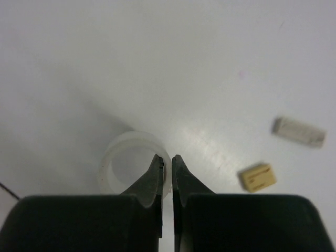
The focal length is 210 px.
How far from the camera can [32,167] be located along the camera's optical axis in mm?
219

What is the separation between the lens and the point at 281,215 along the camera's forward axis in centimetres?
3.2

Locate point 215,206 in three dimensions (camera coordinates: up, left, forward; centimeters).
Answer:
(-1.3, -0.7, 3.3)

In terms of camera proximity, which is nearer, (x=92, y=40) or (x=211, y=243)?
(x=211, y=243)

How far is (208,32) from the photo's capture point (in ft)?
0.783

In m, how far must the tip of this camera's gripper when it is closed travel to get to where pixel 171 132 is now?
0.083

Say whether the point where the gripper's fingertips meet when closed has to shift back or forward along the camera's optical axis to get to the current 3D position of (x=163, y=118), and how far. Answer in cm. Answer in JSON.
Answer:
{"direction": "forward", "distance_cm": 8.1}

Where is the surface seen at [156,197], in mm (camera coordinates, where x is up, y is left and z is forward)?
(-25, 5, 74)

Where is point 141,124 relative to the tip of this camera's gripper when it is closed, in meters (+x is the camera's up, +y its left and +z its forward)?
(0.027, 0.030, 0.080)

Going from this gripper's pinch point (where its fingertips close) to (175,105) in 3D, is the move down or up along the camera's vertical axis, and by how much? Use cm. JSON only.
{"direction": "up", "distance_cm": 4.8}

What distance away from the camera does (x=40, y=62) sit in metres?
0.227

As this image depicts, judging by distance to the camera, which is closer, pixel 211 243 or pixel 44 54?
pixel 211 243

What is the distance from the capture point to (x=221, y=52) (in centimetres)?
23.8

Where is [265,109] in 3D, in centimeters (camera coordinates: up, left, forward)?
(2.1, -10.9, 23.7)

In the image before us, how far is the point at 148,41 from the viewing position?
23.4cm

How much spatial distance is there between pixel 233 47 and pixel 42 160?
24.9 cm

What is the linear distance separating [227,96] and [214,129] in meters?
0.041

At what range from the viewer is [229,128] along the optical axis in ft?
0.764

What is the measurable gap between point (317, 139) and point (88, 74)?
0.265 metres

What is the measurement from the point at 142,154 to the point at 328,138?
216 mm

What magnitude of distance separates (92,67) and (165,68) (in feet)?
0.264

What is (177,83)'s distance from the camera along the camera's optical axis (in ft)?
0.765

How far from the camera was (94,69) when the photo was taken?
229mm

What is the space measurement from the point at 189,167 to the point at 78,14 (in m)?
0.214
